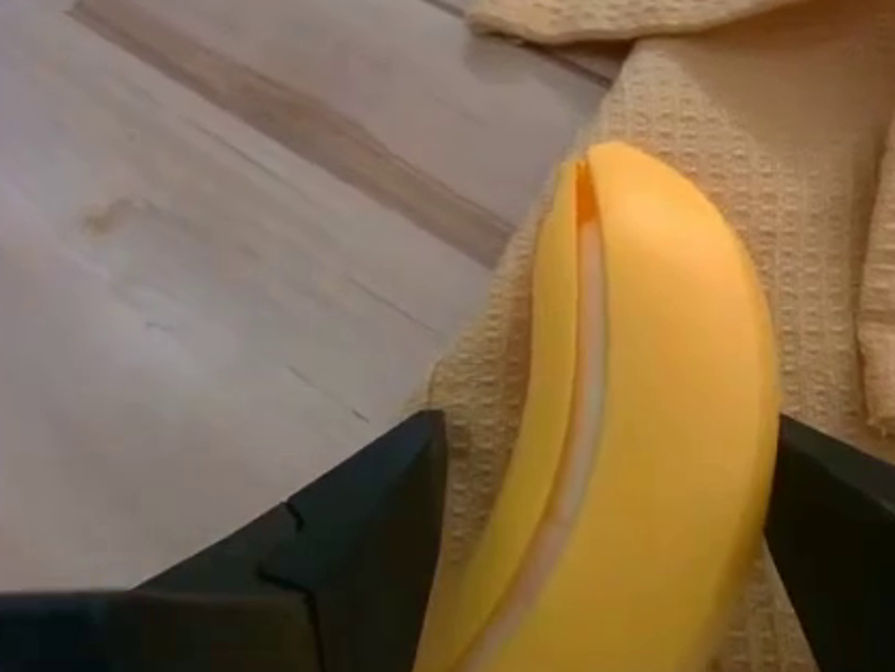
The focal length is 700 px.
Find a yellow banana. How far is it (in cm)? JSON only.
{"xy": [617, 432], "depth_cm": 8.6}
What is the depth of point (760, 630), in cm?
10.2
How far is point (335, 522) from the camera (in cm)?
7.0
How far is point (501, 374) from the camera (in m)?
0.109
